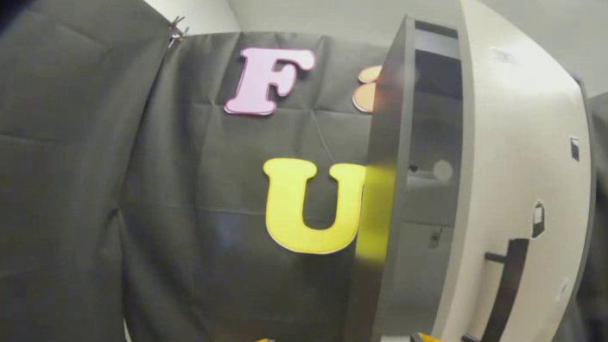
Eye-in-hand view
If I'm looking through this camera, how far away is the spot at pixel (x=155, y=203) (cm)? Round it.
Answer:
The camera is 83 centimetres from the spot at pixel (x=155, y=203).
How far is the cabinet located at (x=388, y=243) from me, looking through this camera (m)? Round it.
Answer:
Somewhere near 0.30 metres.
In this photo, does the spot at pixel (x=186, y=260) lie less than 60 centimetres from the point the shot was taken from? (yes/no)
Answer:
No
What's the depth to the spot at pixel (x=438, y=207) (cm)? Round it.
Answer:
Depth: 59 centimetres.
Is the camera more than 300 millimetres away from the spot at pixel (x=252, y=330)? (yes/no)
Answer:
Yes
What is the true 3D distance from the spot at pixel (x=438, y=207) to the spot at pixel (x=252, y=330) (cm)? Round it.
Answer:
I get 72 centimetres.
